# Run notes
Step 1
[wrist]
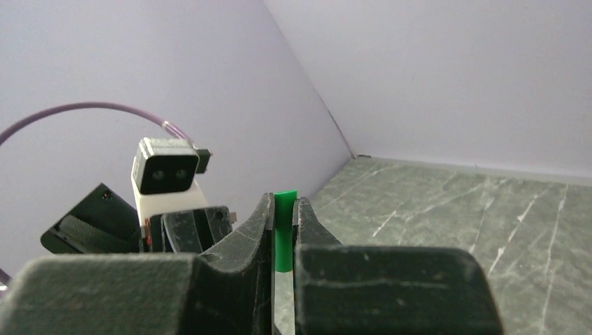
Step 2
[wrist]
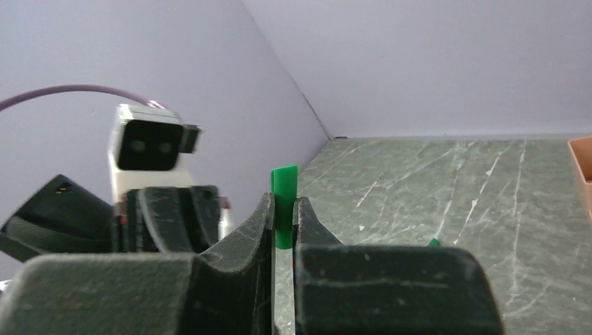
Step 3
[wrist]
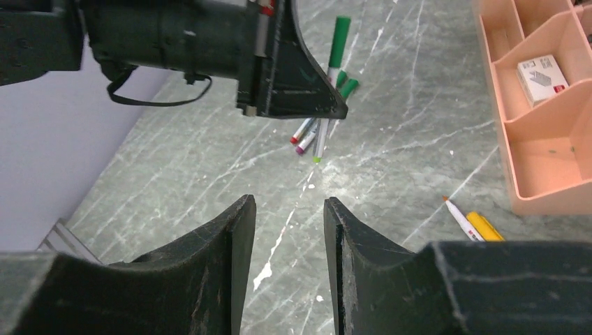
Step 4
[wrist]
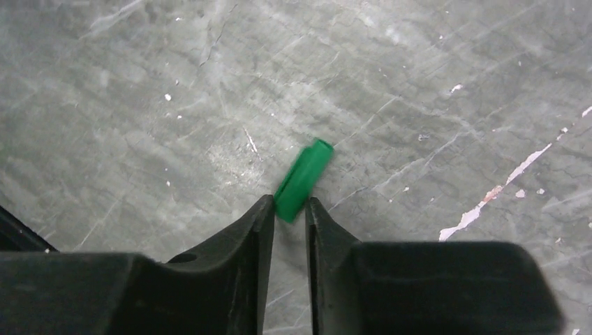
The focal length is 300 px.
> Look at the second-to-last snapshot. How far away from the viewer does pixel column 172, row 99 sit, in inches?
26.9
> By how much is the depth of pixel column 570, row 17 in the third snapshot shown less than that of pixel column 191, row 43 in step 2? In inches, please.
17.7
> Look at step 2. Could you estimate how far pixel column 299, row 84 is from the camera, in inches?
35.7
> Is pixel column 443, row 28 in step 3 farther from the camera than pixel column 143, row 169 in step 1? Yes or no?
yes
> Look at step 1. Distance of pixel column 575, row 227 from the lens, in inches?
16.9
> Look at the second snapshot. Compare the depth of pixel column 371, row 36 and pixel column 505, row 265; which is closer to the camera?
pixel column 505, row 265
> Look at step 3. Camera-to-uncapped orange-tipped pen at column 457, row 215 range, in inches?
12.3
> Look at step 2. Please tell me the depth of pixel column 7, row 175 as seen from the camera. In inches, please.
21.2
